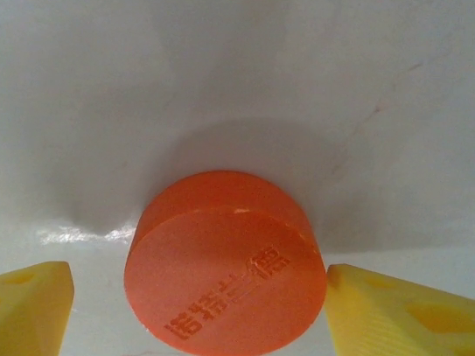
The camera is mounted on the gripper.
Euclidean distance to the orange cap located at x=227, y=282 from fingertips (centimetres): 1.2
